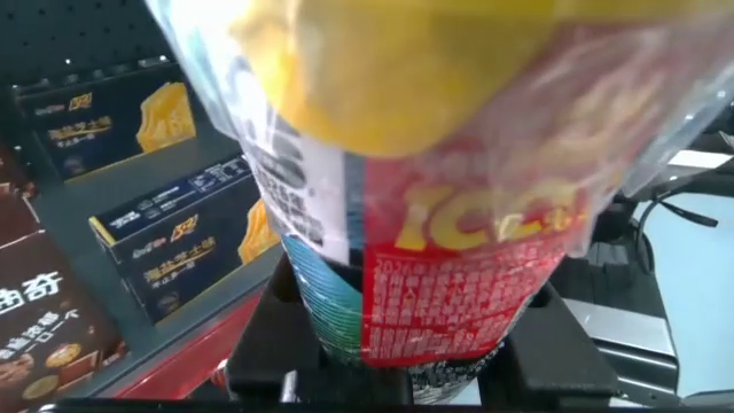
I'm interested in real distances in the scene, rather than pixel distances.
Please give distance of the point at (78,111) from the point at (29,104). 39 mm
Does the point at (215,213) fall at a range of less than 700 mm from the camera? yes
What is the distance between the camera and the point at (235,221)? 328 mm
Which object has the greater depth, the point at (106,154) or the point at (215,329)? the point at (106,154)
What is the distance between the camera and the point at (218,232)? 316 mm
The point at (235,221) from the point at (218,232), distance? 18 mm
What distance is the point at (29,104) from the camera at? 365 mm
